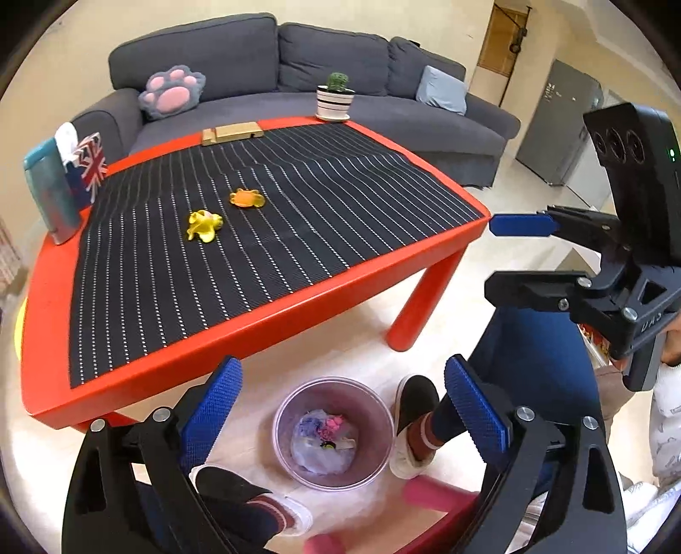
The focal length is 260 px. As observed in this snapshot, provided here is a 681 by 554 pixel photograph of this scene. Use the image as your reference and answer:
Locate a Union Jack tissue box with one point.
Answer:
(91, 166)

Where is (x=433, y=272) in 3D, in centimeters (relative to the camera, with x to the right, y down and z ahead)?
(18.7, -3.3, 52.0)

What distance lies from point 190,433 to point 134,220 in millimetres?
321

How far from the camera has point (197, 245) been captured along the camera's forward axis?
24.4 centimetres

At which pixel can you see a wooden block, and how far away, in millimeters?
(232,133), 422 millimeters

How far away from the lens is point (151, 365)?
16.0cm

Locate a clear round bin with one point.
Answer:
[375,408]

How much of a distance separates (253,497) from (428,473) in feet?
1.395

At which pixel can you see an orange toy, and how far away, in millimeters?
[246, 199], 287 millimeters

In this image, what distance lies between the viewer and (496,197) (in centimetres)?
155.7

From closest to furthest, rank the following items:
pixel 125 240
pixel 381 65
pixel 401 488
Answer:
pixel 125 240, pixel 401 488, pixel 381 65

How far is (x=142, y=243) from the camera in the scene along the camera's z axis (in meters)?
0.235

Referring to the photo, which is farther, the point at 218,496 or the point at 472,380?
the point at 218,496

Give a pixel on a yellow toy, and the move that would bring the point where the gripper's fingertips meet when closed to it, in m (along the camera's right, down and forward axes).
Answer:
(204, 225), offset (-0.144, -0.100, 0.109)

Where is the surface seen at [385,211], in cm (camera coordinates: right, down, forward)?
(5.5, -10.2, 33.2)

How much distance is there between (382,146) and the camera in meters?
0.494

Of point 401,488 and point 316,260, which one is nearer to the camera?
point 316,260

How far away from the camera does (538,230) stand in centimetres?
16.0

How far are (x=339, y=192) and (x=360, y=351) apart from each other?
48.4 cm

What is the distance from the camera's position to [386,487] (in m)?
0.489

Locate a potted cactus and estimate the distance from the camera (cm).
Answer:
[336, 96], 50.0 cm

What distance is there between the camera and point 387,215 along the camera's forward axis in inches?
12.83

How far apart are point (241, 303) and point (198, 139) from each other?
454mm
